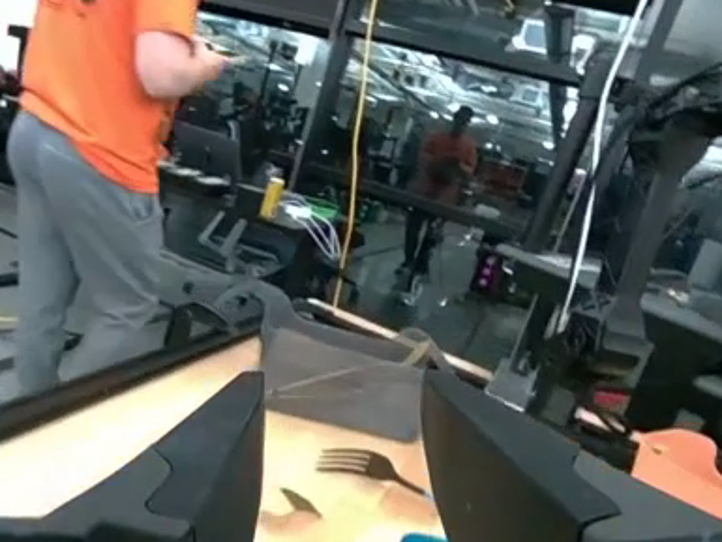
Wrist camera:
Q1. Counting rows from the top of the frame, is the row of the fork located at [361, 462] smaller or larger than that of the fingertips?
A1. The row number is larger for the fork located at [361, 462].

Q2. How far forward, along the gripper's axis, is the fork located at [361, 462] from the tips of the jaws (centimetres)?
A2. That'd be 35.2 cm.

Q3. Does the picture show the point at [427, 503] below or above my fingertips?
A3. The point at [427, 503] appears below the fingertips in the picture.

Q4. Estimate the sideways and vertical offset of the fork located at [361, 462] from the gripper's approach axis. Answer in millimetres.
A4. Go 55 mm right and 268 mm down.

